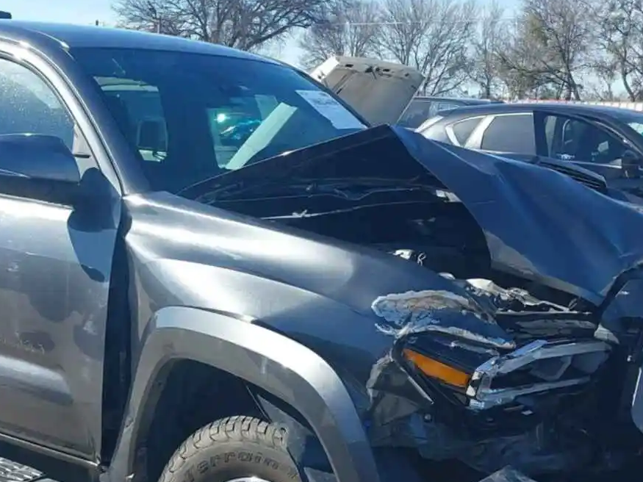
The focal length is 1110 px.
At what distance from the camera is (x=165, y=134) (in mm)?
3925

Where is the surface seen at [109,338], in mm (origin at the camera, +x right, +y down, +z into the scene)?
(-673, 307, 3464)

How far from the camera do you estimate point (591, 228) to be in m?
3.29

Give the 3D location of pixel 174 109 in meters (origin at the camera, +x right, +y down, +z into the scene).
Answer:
(-0.54, -0.48, 4.06)

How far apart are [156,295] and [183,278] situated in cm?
12

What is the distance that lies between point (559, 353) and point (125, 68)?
203 centimetres

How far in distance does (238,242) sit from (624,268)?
42.1 inches

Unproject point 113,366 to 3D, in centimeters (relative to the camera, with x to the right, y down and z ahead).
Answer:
(-66, 40, 348)

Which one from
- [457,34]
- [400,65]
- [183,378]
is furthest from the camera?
[457,34]

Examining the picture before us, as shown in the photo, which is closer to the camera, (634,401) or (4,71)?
(634,401)

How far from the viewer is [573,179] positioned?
3970 millimetres

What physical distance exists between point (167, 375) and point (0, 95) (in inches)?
54.5

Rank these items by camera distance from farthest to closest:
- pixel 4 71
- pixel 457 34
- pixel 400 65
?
pixel 457 34
pixel 400 65
pixel 4 71

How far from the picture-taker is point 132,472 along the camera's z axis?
134 inches

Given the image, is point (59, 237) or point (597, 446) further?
point (59, 237)

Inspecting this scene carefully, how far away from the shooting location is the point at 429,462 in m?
2.85

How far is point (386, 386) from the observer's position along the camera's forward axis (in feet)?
9.12

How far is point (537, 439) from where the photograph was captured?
2894mm

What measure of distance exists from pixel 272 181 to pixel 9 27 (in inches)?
50.6

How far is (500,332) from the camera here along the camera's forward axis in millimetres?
2868

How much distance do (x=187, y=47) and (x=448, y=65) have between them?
54.0 meters

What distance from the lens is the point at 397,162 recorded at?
3548mm

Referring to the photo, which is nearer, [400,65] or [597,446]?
[597,446]
